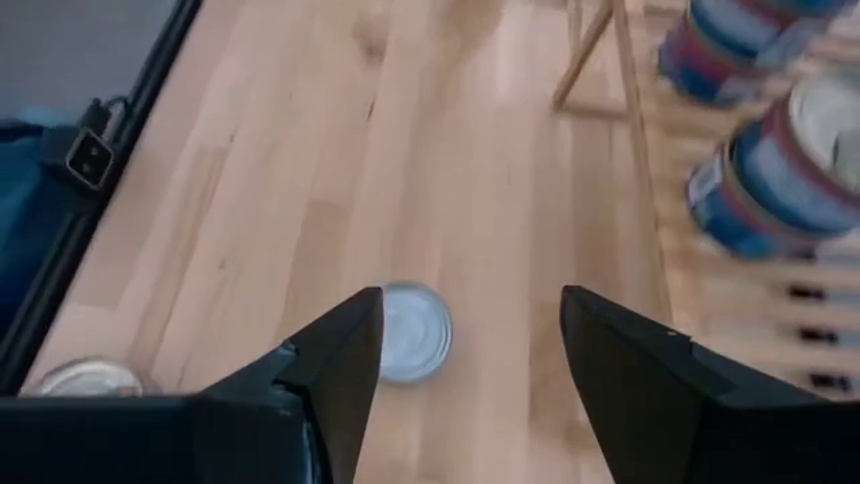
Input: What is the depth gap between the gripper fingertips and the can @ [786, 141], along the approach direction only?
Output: 14.3 centimetres.
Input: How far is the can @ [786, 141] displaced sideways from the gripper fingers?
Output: Right by 18.4 centimetres.
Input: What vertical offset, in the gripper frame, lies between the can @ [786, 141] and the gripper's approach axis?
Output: Up by 2.4 centimetres.
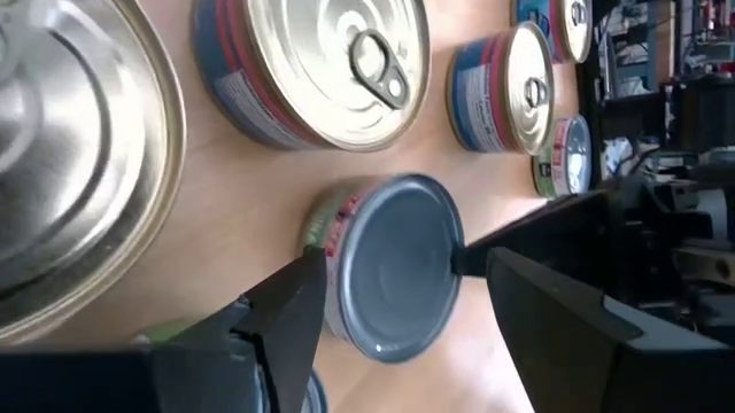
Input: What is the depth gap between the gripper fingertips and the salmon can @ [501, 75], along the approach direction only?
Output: 14.3 centimetres.
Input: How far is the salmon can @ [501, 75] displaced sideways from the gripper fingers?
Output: Right by 7.2 centimetres.
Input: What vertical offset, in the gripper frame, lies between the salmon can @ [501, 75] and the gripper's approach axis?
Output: Up by 5.1 centimetres.
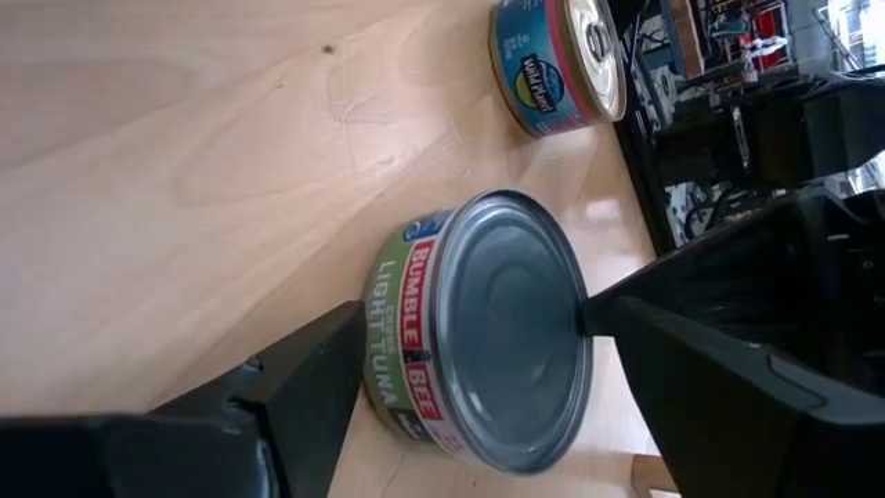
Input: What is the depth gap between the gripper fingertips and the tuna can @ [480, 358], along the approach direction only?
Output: 1.3 centimetres.
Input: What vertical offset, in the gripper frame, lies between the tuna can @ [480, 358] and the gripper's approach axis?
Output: Down by 1.8 centimetres.
